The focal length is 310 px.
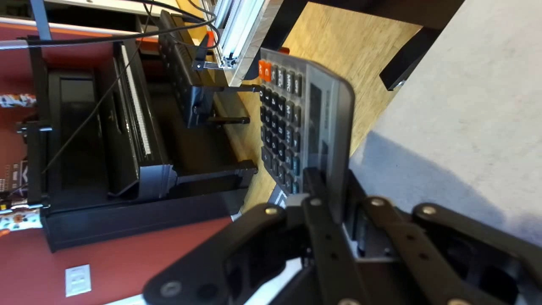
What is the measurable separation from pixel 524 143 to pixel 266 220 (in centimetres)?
23.4

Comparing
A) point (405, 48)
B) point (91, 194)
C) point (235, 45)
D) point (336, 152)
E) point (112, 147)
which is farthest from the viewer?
point (112, 147)

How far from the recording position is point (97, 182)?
87.80 inches

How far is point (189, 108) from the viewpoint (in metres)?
2.15

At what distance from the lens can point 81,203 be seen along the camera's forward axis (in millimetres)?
2090

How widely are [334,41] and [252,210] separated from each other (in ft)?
5.14

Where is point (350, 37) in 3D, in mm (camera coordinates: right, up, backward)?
(362, 548, -1453)

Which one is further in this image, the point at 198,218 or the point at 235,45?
the point at 198,218

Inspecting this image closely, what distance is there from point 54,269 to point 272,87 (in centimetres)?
278.3

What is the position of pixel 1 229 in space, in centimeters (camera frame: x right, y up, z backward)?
(-189.1, -52.0, -216.7)

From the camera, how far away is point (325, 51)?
1606mm

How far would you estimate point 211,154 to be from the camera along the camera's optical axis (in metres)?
2.60

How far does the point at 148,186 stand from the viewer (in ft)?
6.87

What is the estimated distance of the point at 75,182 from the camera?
2187 mm

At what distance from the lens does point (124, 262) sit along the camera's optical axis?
243.7 cm

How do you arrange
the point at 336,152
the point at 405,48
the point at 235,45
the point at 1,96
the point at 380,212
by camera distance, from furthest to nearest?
1. the point at 1,96
2. the point at 405,48
3. the point at 235,45
4. the point at 336,152
5. the point at 380,212

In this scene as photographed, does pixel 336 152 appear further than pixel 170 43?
No

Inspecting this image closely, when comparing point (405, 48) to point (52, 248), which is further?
point (52, 248)

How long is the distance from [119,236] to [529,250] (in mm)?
2777

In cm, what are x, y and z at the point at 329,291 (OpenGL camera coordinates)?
(1.3, -3.2, -7.3)

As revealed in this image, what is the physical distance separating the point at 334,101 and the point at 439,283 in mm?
82

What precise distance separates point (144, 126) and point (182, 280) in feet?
7.44

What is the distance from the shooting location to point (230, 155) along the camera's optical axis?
8.757 ft
